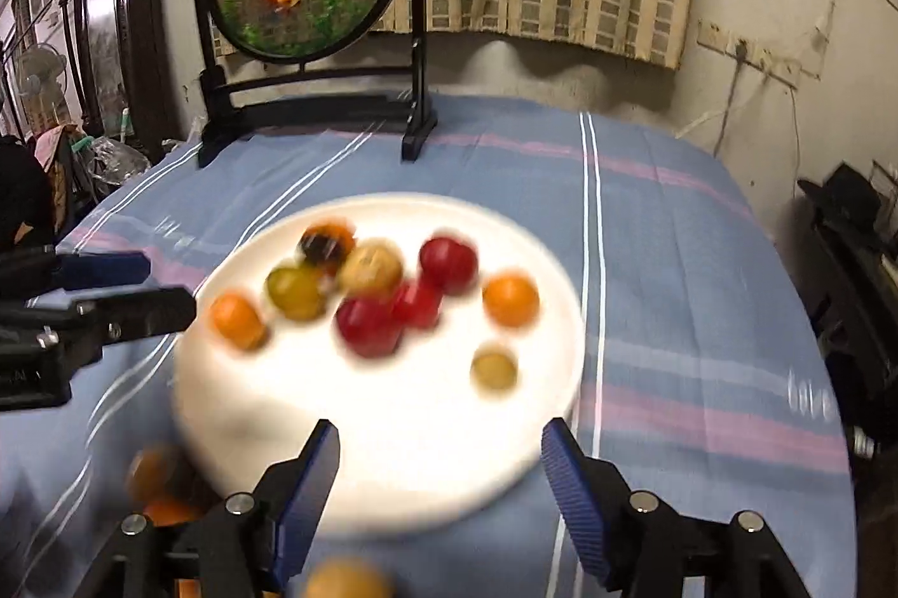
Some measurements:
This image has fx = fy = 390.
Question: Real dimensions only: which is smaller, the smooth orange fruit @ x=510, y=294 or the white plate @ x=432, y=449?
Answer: the smooth orange fruit

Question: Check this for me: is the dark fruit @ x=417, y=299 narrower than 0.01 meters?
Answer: no

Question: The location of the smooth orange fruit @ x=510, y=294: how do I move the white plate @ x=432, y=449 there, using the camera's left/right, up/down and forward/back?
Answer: right 0.046 meters, then up 0.084 meters, then forward 0.032 meters

